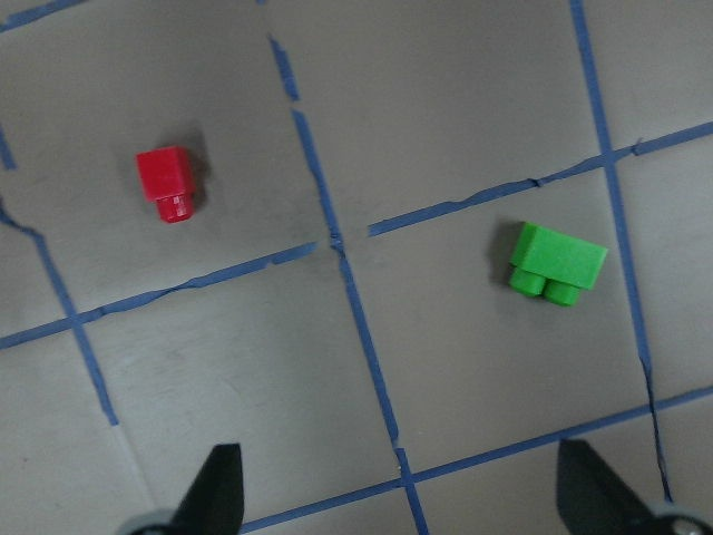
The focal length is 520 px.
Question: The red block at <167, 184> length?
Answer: I'd guess 2in.

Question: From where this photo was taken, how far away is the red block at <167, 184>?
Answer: About 16in.

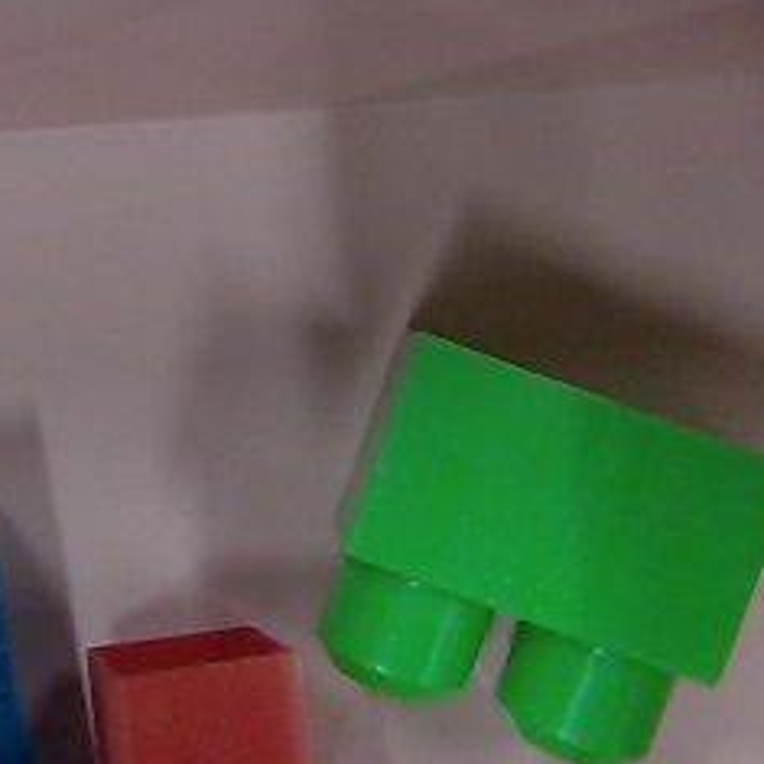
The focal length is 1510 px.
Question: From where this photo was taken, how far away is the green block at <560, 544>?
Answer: About 9in.

